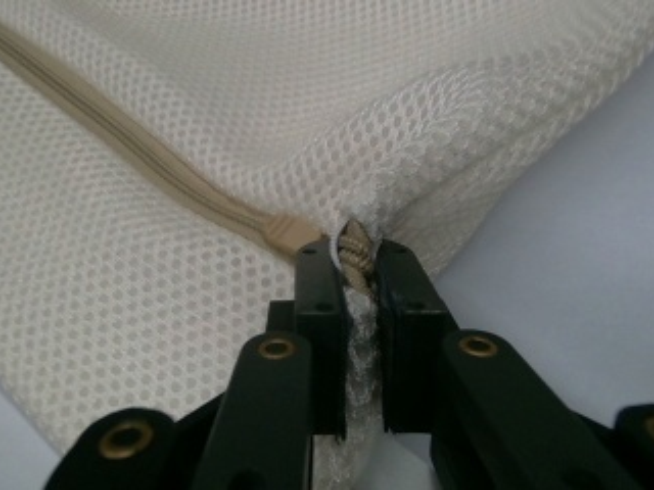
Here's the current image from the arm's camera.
1. How far do you reckon the spot at pixel <139, 172> is from the spot at pixel <238, 101>? (in centimetres)
4.6
2. How far into the scene is the spot at pixel <336, 378>, counting from the camera? (in centimetres)
7.7
3. In the actual world, the spot at pixel <215, 458> is how far from the spot at pixel <638, 390>? (in centimetres)
11.7
4. Guess how far the spot at pixel <139, 172> is from the lens. (in centimetres)
16.1
5. What depth would a depth sensor at the camera report for the spot at pixel <238, 101>? (in centimetres)
16.9
6. How long would a straight line from the spot at pixel <199, 301> to the spot at pixel <612, 205> be? (in centimetres)
13.0
7. Please tell me the depth of the spot at pixel <612, 205> as seen from the camera. (in centimetres)
14.2
